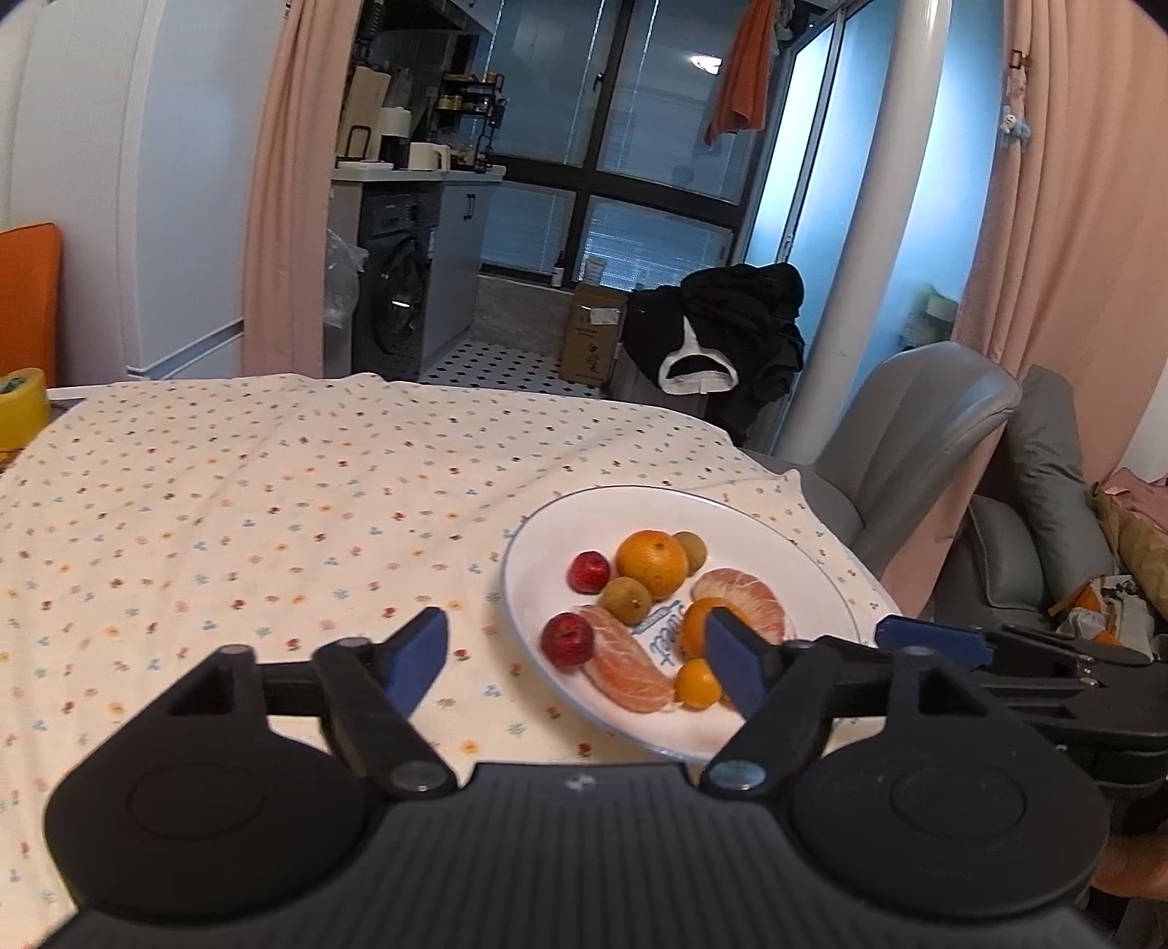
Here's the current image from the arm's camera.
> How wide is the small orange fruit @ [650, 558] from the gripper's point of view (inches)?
1.7 inches
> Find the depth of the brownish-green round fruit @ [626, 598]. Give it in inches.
11.5 inches
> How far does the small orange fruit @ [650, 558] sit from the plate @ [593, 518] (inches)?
2.1 inches
